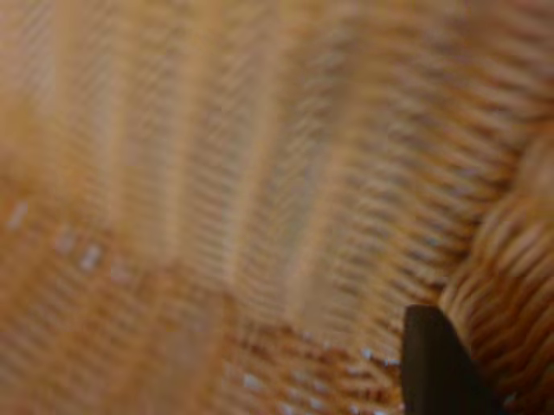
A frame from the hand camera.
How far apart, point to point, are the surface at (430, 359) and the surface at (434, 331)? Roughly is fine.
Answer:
Roughly 10 mm.
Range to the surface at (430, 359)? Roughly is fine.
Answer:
Roughly 99 mm.
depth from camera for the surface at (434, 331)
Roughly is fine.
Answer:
Roughly 108 mm.
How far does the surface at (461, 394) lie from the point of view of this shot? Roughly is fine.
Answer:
Roughly 88 mm.
